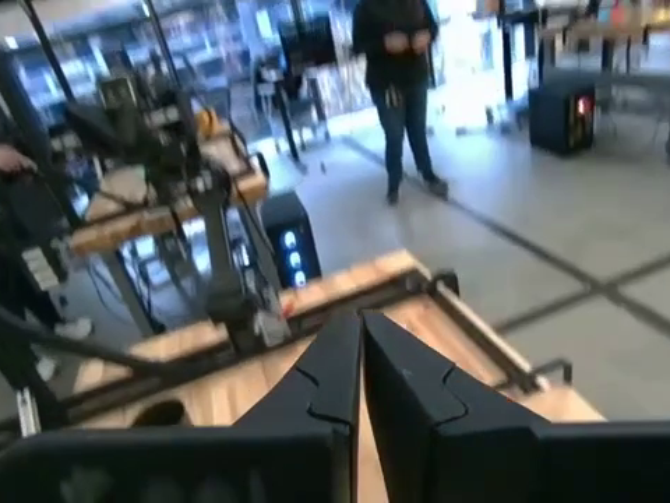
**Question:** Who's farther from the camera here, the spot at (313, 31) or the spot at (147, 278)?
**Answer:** spot at (313, 31)

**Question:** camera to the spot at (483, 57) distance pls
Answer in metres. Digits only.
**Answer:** 4.79

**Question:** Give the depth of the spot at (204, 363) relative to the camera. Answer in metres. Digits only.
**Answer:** 0.85

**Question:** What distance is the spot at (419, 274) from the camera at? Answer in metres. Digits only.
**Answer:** 0.96

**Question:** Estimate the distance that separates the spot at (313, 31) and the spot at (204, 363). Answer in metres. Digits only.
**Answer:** 4.26

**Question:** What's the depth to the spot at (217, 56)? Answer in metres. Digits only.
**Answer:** 4.53

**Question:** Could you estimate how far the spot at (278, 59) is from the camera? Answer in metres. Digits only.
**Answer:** 4.60

